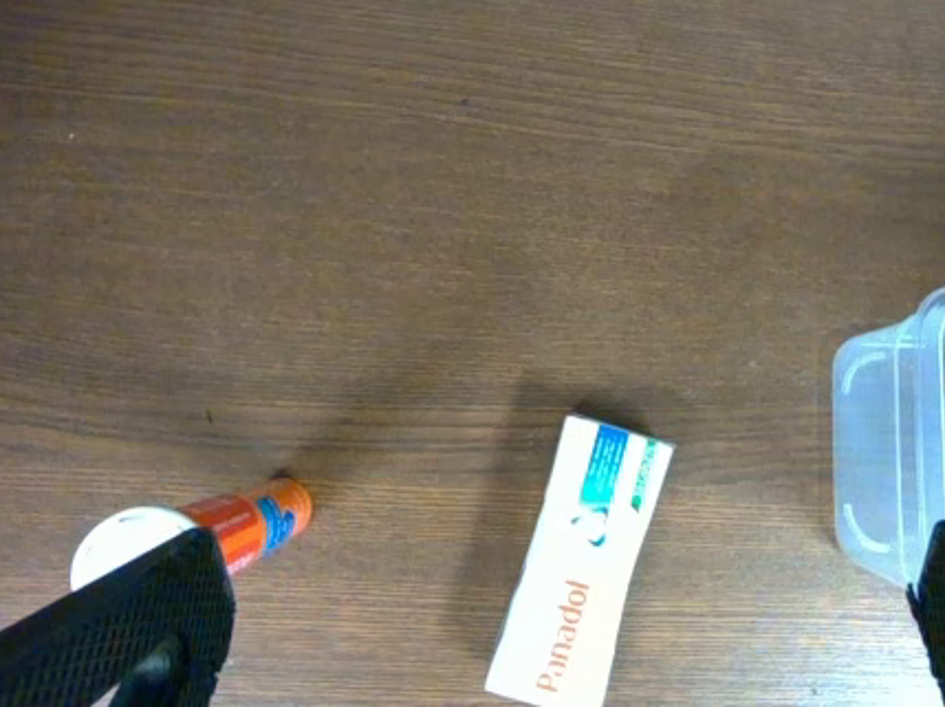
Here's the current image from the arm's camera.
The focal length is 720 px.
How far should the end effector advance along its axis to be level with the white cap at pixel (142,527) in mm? Around 75 mm to go.
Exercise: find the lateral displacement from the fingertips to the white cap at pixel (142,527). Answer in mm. From here, 118 mm left.
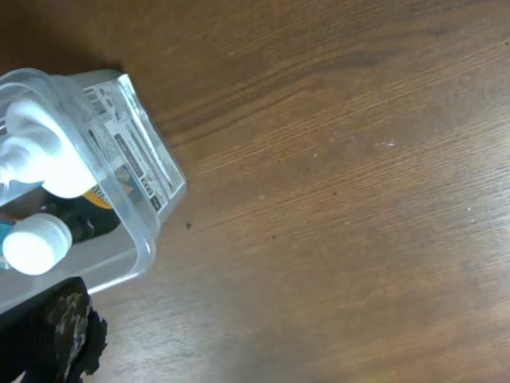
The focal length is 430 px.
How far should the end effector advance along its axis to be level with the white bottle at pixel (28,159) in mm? Around 114 mm to go.
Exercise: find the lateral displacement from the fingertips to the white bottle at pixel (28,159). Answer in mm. From here, 132 mm left.
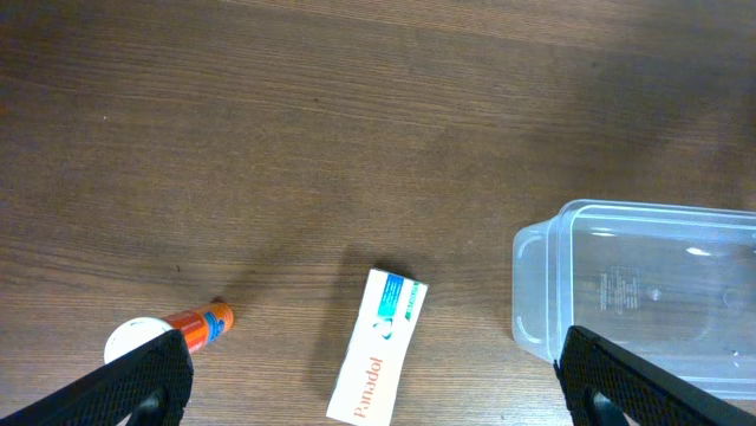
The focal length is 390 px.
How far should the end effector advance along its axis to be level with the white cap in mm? Around 75 mm to go.
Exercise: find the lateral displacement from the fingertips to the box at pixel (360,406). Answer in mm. From here, 14 mm left.
